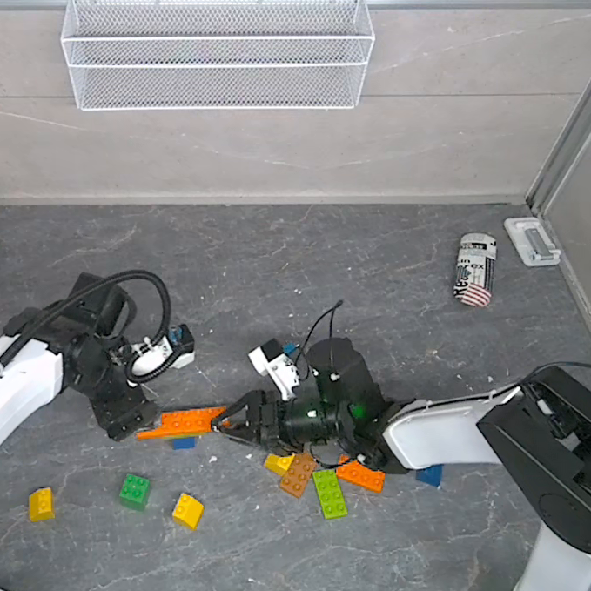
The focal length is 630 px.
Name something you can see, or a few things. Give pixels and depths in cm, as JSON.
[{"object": "white wire mesh basket", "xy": [312, 59], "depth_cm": 95.5}, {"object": "flag pattern can", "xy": [475, 249], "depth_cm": 111.1}]
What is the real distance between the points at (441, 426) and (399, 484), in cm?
31.2
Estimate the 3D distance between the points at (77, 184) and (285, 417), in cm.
66.0
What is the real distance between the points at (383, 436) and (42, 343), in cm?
38.4
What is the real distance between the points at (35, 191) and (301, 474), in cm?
74.0
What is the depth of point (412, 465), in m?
0.68
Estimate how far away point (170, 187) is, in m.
1.25
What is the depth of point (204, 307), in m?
1.08
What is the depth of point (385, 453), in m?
0.71
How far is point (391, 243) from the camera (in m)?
1.17
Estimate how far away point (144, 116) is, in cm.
111.0
